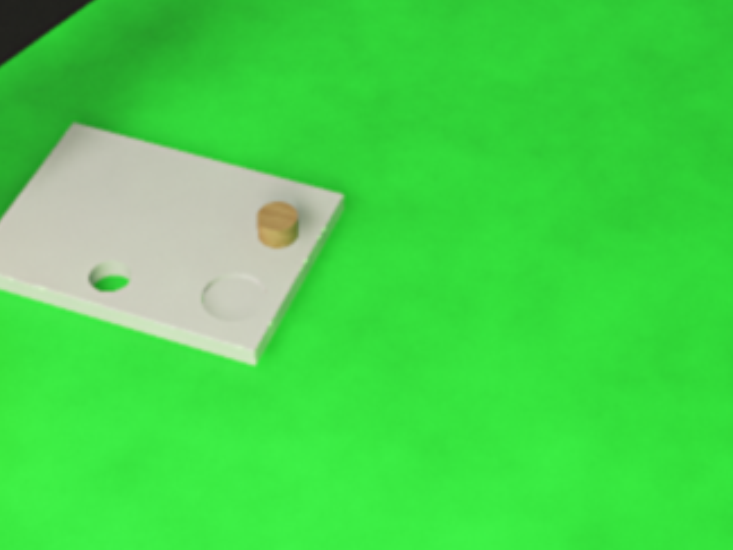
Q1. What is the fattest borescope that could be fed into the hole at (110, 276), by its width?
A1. 0.021 m

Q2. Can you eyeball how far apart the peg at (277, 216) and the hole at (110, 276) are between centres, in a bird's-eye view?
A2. 0.087 m

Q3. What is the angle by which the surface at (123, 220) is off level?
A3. 0 deg

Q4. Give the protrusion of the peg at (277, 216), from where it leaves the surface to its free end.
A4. 0.013 m

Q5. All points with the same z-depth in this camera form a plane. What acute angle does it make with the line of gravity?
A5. 47 deg

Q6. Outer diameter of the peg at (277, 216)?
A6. 0.021 m

